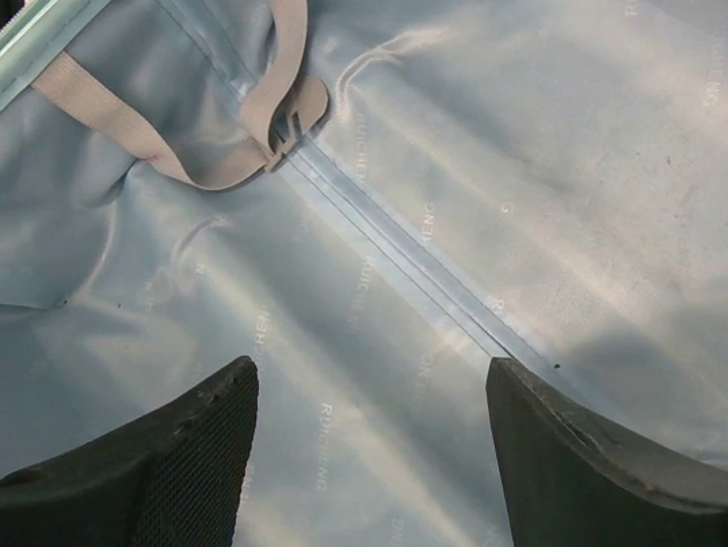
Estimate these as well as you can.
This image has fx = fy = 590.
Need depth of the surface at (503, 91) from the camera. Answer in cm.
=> 33.7 centimeters
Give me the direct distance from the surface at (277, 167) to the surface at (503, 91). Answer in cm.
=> 13.9 centimeters
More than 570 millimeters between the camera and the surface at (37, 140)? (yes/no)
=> no
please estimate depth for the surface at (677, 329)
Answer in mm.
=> 271 millimeters
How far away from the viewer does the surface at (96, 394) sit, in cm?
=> 33.6 centimeters
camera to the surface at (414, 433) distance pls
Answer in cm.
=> 28.9 centimeters
